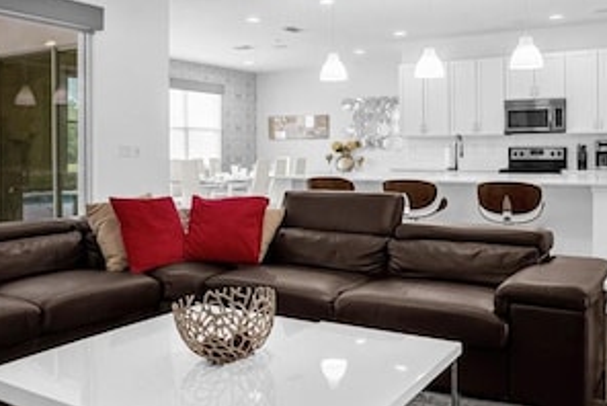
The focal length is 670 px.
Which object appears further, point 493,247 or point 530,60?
point 530,60

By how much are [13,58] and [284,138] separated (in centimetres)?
696

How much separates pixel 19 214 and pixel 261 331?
3930 mm

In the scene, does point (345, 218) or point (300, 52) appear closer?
point (345, 218)

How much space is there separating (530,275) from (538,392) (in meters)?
0.50

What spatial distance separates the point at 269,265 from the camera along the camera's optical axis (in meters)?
4.12

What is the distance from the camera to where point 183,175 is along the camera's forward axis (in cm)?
911

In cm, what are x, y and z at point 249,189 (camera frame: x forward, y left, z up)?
(1016, 83, 22)

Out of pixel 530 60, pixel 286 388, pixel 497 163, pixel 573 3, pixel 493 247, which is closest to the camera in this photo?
pixel 286 388

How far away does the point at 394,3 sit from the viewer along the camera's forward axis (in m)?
6.96

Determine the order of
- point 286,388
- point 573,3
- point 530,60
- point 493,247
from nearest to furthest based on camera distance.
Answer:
point 286,388 < point 493,247 < point 530,60 < point 573,3

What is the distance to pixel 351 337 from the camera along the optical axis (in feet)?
8.71

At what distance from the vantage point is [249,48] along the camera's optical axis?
31.4 ft

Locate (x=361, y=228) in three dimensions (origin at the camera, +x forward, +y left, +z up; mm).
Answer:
(4047, -341, -145)

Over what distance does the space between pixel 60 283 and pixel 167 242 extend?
69 centimetres

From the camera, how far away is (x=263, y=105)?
12.3 m

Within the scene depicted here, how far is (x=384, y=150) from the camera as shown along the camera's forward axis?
10896 millimetres

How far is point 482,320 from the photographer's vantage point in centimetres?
303

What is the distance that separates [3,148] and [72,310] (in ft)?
8.69

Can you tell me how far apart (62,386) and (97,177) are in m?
3.90

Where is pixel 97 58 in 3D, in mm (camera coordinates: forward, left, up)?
(5807, 1828, 1283)

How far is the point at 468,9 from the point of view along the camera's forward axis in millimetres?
7362

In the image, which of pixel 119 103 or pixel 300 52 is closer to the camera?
pixel 119 103
